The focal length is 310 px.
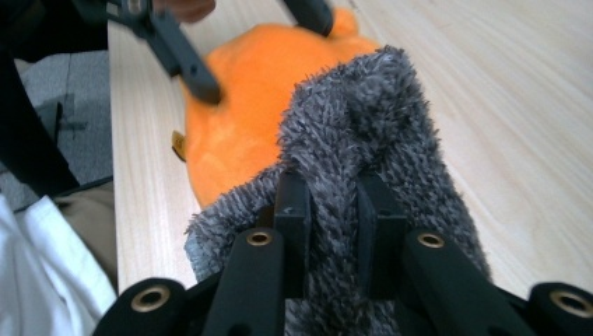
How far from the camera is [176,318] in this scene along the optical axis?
0.173ft

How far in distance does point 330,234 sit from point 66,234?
296 mm

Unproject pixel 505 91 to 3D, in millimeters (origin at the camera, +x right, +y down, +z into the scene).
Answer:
(174, -64, 251)

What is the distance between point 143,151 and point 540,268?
0.905 feet

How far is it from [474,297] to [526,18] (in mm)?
371

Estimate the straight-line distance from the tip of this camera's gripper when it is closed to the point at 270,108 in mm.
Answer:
42

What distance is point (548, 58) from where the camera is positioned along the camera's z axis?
27.1cm

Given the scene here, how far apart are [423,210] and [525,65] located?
10.52 inches

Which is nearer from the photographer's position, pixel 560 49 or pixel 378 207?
pixel 378 207

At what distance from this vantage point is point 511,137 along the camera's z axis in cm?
22.4

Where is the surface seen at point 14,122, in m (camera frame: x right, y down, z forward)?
(-0.339, -0.055, 0.363)

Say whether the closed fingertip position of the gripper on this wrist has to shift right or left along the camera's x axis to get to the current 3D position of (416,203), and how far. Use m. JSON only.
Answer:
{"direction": "right", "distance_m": 0.026}

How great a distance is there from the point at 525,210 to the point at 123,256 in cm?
25.6

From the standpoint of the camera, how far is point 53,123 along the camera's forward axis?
3.939 feet

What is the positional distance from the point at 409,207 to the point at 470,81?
0.23 m

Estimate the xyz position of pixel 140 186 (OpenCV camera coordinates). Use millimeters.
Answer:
(-113, 14, 219)

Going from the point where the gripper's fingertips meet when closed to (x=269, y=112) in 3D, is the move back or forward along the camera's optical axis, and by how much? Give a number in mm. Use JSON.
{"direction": "forward", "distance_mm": 18}

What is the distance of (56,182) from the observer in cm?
44.5

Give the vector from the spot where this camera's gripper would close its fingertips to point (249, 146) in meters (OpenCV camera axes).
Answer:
(-0.029, -0.016, 0.018)

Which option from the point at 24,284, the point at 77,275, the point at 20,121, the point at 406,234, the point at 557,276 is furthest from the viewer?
the point at 20,121

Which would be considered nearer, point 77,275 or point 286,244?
point 286,244

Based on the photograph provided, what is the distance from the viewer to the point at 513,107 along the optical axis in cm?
24.1

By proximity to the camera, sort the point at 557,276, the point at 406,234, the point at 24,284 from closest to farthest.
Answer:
the point at 406,234 < the point at 557,276 < the point at 24,284

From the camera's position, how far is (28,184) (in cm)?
44.3

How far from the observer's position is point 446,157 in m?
0.22

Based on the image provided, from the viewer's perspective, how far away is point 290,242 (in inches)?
2.79

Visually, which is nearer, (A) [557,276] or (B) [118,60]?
(A) [557,276]
